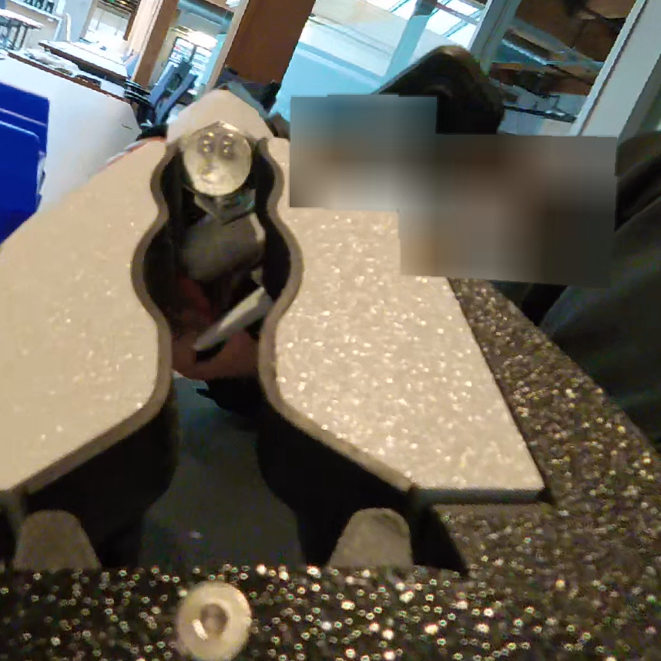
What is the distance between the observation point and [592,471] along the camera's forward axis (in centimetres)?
7.7

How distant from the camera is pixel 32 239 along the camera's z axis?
0.296 feet

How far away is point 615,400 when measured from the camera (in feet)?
1.150

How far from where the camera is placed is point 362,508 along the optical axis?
7.3cm

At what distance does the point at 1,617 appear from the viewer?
52 mm

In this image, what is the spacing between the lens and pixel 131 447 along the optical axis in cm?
7.0

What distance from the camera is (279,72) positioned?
66.19 inches
